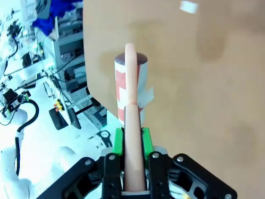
The distance from the camera to the lint roller located at [131, 82] is 15.7 cm.
From where the picture was taken, the point at [116, 45] is about 47.2 cm away.
From the camera's viewpoint, the farther of the point at [33, 12] and the point at [208, 100] is the point at [33, 12].
The camera's distance to the point at [258, 76] comes out to 21.8 cm.
The point at [181, 125] and the point at [26, 167] differ in depth, and the closer of them is the point at [181, 125].
